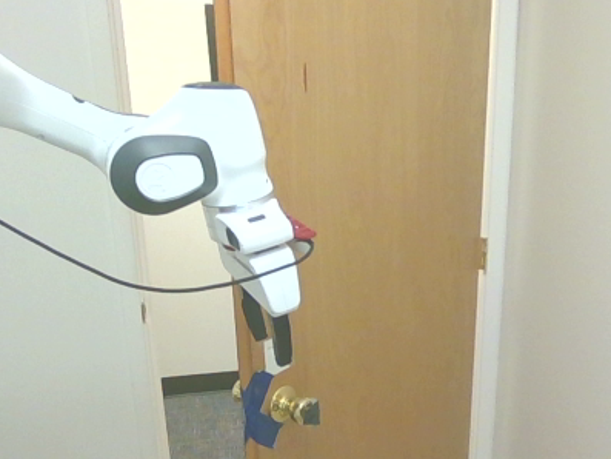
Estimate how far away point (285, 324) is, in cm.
74.9
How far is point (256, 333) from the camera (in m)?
0.847
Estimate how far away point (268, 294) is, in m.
0.679
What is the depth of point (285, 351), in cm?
77.2
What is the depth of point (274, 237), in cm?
67.0
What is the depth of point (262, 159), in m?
0.686
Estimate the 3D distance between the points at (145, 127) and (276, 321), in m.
0.264
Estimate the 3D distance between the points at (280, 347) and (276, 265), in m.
0.133
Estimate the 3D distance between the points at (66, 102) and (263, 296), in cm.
30.4
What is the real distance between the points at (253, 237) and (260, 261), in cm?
2.7
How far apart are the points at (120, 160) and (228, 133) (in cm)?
11.5
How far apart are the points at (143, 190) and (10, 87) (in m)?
0.169
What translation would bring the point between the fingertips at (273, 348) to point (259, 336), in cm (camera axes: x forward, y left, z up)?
2.9, 2.3, 1.5
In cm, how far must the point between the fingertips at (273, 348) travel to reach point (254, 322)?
4.8
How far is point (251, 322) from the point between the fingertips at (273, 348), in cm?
5.0
